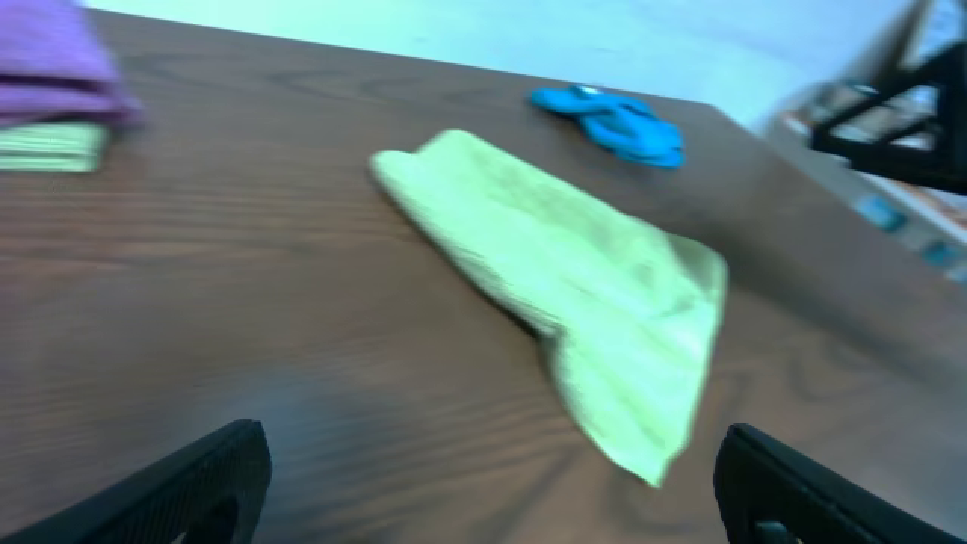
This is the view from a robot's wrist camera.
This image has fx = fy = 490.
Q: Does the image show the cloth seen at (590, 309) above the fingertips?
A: yes
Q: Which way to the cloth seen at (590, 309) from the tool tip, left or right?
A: right
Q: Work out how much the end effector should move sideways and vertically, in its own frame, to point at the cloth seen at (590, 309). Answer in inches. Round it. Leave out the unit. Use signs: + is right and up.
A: 3, -5
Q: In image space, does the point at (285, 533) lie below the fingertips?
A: yes
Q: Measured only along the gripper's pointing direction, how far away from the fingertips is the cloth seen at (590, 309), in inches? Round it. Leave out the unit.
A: 10
